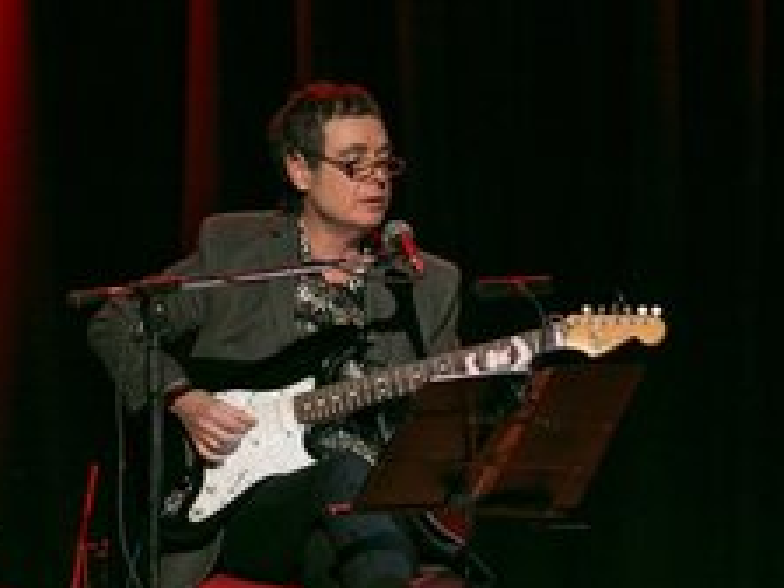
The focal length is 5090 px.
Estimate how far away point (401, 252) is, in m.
8.67
